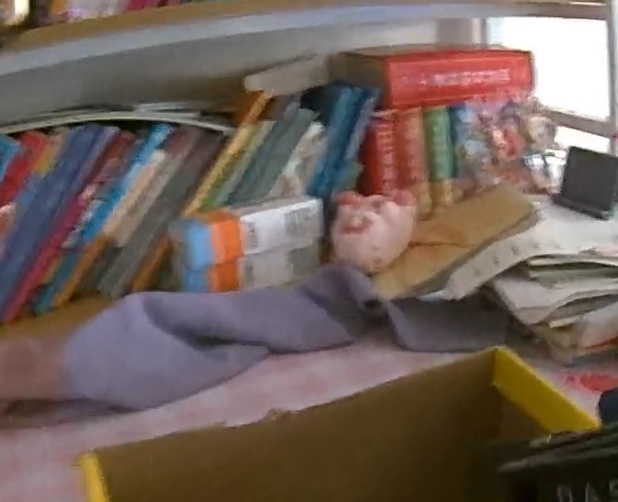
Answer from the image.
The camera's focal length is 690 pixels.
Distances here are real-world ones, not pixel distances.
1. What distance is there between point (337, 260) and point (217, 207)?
About 13.5 cm
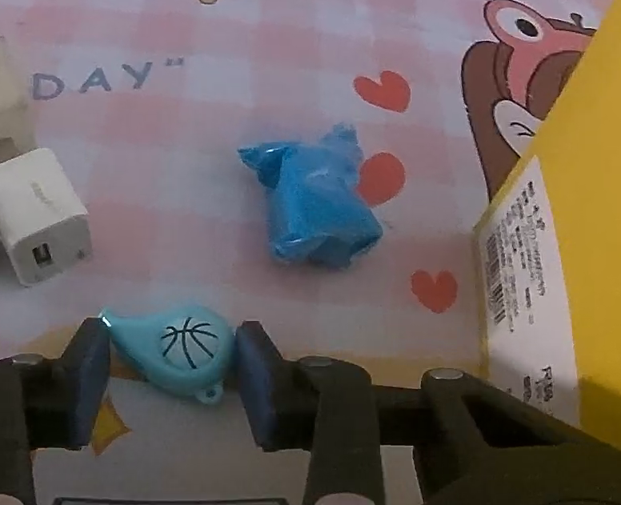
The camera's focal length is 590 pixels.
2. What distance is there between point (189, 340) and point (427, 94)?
About 16.3 cm
